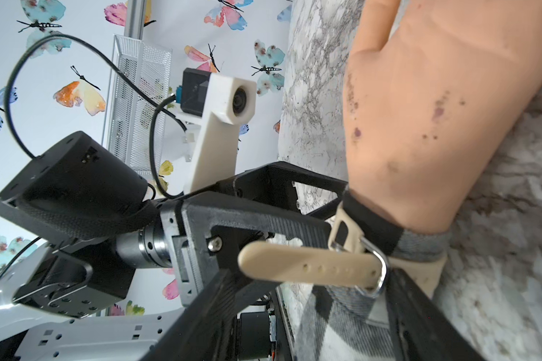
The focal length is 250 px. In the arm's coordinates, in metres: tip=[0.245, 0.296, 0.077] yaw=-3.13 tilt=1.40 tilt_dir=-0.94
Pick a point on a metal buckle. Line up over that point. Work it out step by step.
Metal buckle: pixel (384, 264)
Where the gripper would land: (454, 286)
Gap right in the image ≈ 0.017 m (measured in the arm's xy plane; from this camera angle, the point appears left of the landing spot)
Gap up in the image ≈ 0.007 m
Image right, in the arm's axes = (cos(yaw), sin(yaw)) = (cos(-3.13), sin(-3.13)) = (-1.000, -0.012)
Image up, in the arm's axes = (-sin(yaw), cos(yaw)) = (0.012, -1.000)
Move = gap right · image right + gap up · image up = 0.017 · (-1.000, -0.012) + 0.007 · (0.012, -1.000) = (-0.017, -0.007) m
New position = tip + move = (0.245, 0.296) + (-0.017, -0.007) = (0.228, 0.289) m
Distance to move = √((-0.017)² + (-0.007)²) = 0.018 m
Lined up already (within 0.02 m)? 0.018 < 0.02, so yes
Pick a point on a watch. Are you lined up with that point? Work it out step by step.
Watch: pixel (310, 264)
Where the gripper would land: (454, 286)
Gap right in the image ≈ 0.018 m (measured in the arm's xy plane; from this camera angle, the point appears left of the landing spot)
Gap up in the image ≈ 0.006 m
Image right, in the arm's axes = (cos(yaw), sin(yaw)) = (cos(-3.13), sin(-3.13)) = (-1.000, -0.012)
Image up, in the arm's axes = (-sin(yaw), cos(yaw)) = (0.012, -1.000)
Move = gap right · image right + gap up · image up = 0.018 · (-1.000, -0.012) + 0.006 · (0.012, -1.000) = (-0.018, -0.006) m
New position = tip + move = (0.245, 0.296) + (-0.018, -0.006) = (0.227, 0.290) m
Distance to move = √((-0.018)² + (-0.006)²) = 0.019 m
Lined up (within 0.02 m)? 0.019 < 0.02, so yes
